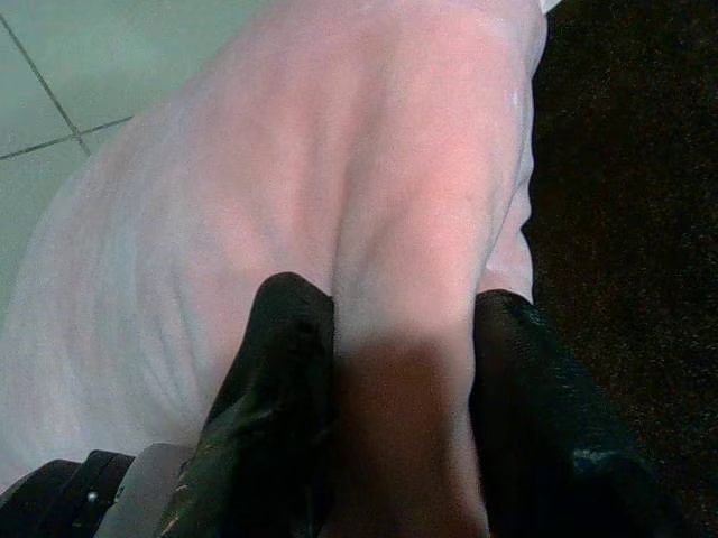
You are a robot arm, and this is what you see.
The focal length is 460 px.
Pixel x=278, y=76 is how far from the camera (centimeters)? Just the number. 12.9
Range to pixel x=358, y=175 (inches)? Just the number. 3.8
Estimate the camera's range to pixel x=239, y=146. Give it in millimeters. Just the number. 131
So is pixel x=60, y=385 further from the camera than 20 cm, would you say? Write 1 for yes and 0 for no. 1
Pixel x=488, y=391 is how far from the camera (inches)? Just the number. 2.8
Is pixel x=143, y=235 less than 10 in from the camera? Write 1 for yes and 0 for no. 1
